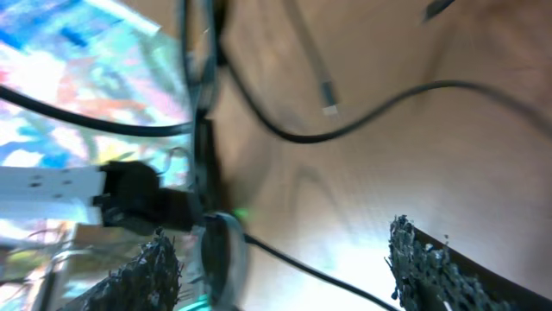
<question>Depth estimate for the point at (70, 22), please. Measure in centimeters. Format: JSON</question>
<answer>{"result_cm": 72.4}</answer>
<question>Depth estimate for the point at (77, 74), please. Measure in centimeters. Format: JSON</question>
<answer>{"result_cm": 84.8}</answer>
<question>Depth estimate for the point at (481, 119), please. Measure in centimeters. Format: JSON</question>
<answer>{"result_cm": 21.7}</answer>
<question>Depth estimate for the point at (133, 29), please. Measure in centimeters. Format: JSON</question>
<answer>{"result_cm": 76.8}</answer>
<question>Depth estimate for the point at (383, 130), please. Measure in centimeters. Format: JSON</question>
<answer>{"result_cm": 27.8}</answer>
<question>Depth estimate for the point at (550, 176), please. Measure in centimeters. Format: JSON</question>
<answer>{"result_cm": 17.9}</answer>
